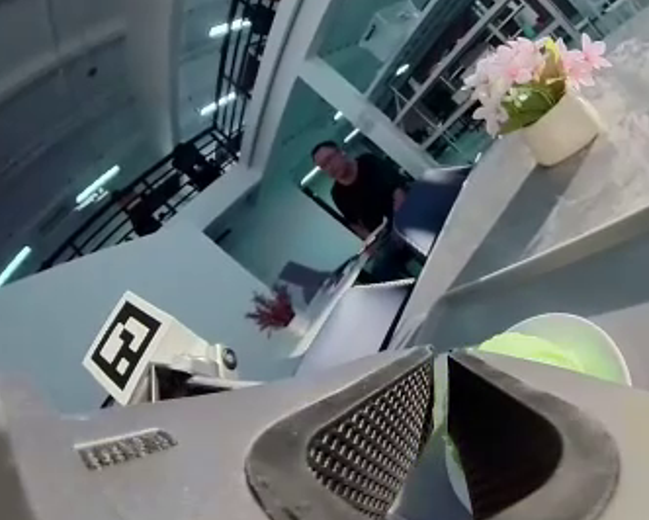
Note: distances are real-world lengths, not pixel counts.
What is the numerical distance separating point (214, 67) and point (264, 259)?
2851mm

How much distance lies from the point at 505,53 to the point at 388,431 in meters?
0.435

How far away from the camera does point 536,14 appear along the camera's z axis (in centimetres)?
141.4

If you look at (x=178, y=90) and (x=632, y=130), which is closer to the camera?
(x=632, y=130)

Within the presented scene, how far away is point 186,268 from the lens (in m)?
2.821

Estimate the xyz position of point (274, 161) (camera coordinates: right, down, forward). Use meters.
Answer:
(-0.826, -1.490, 4.629)

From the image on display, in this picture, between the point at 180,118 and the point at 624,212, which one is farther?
the point at 180,118

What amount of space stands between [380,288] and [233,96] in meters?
4.623

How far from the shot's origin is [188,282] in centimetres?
277.2

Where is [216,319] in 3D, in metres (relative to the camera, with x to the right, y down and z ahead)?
(-0.933, 0.509, 2.677)

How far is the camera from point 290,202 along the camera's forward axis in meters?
4.741

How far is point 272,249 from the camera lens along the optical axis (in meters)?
4.514

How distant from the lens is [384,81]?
2.666m

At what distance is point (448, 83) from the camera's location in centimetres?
233.2

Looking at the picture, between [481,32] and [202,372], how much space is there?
285.4 centimetres

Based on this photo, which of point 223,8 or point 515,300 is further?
point 223,8

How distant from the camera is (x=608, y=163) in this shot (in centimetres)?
22.3

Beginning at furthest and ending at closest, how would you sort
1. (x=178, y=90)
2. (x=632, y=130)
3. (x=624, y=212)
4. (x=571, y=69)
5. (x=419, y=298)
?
(x=178, y=90), (x=419, y=298), (x=571, y=69), (x=632, y=130), (x=624, y=212)

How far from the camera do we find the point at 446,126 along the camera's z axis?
2644mm

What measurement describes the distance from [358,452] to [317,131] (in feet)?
16.798

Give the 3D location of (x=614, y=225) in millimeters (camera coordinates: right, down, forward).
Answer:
(222, -19, 156)

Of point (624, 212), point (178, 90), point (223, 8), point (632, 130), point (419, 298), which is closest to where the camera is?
point (624, 212)

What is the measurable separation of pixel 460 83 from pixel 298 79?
6.051 ft
